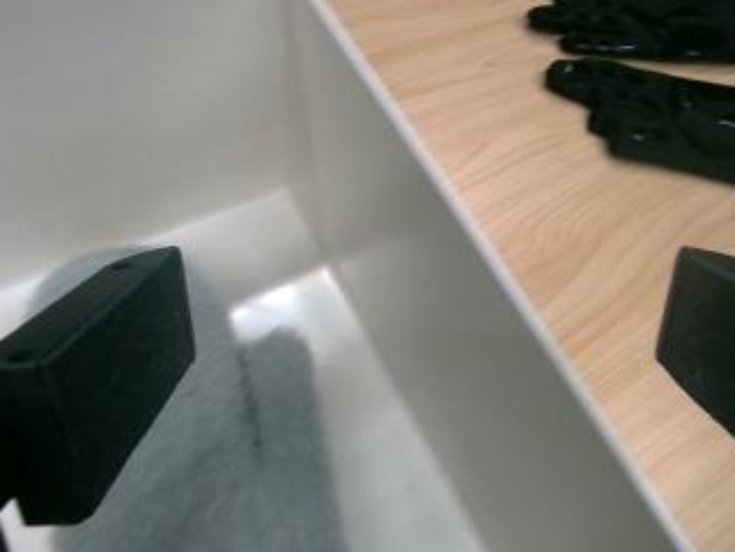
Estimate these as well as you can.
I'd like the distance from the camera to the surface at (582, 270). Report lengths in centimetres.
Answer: 30.7 cm.
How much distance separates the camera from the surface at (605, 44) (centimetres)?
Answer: 39.0 cm.
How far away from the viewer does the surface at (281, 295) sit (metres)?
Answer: 0.262 m.
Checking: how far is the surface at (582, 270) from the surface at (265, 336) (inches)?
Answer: 7.8 in.
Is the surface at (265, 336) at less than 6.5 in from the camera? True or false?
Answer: False.
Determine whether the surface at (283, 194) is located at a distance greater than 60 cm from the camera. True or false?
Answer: False.
